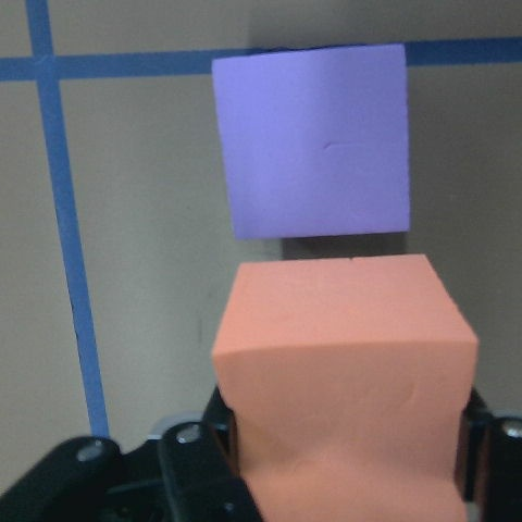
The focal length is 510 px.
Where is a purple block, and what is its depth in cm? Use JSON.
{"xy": [318, 143], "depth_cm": 16.2}
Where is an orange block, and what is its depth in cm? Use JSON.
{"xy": [345, 358], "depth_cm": 12.0}
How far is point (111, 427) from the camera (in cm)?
26.8
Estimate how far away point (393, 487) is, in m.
0.131
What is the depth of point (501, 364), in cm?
24.6
